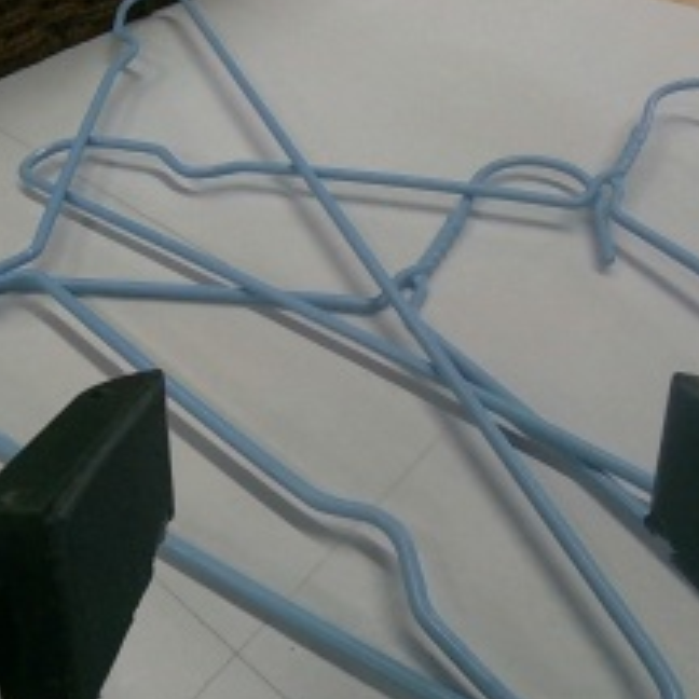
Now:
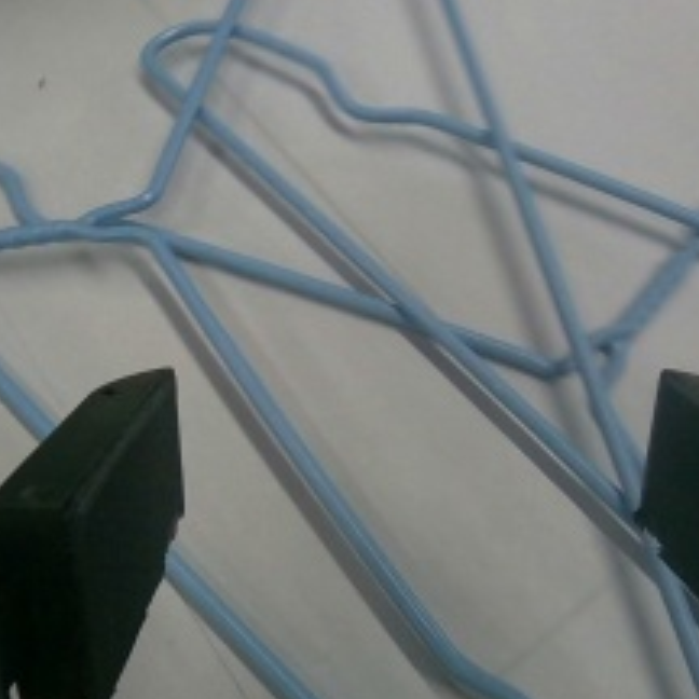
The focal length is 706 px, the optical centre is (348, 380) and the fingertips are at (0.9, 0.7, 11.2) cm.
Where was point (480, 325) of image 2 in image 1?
[309, 287]
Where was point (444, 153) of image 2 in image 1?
[267, 190]
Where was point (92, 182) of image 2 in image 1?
out of view
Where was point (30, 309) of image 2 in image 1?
out of view
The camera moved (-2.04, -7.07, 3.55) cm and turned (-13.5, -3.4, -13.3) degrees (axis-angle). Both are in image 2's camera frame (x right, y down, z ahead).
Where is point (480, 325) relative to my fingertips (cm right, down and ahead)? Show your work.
In image 1: (309, 287)
Lens distortion: small
With the camera's turn undone = (309, 287) rotated by (13.5, 3.4, 13.3) degrees = (394, 108)
Disparity in y = 108 - 325 = -217 px
Pixels from centre = 108 - 380 = -272 px
Depth = (focal length × move down - pixels from centre × move ahead) / disparity = (706 × (-7.07) - (-272) × 3.55) / (-217) = (-4991.42 - (-965.6)) / (-217) = -4025.82 / (-217) = 18.6 cm
Right of the camera = (x - centre x) × depth / focal length = (480 - 348) × 18.6 / 706 = 3.5 cm
Down from the camera = (y - centre y) × depth / focal length = (325 - 380) × 18.6 / 706 = -1.4 cm
Offset = (right, down, depth) - fingertips = (3.5, -1.4, 18.6) - (0.9, 0.7, 11.2) = (2.6, -2.1, 7.4) cm
Between the fingers? no
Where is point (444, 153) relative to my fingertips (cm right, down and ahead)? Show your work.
In image 1: (267, 190)
Lens distortion: small
With the camera's turn undone = (267, 190) rotated by (13.5, 3.4, 13.3) degrees = (374, -12)
Disparity in y = -12 - 153 = -165 px
Pixels from centre = -12 - 380 = -392 px
Depth = (focal length × move down - pixels from centre × move ahead) / disparity = (706 × (-7.07) - (-392) × 3.55) / (-165) = (-4991.42 - (-1391.6)) / (-165) = -3599.82 / (-165) = 21.8 cm
Right of the camera = (x - centre x) × depth / focal length = (444 - 348) × 21.8 / 706 = 3.0 cm
Down from the camera = (y - centre y) × depth / focal length = (153 - 380) × 21.8 / 706 = -7.0 cm
Offset = (right, down, depth) - fingertips = (3.0, -7.0, 21.8) - (0.9, 0.7, 11.2) = (2.1, -7.7, 10.6) cm
Between the fingers? no
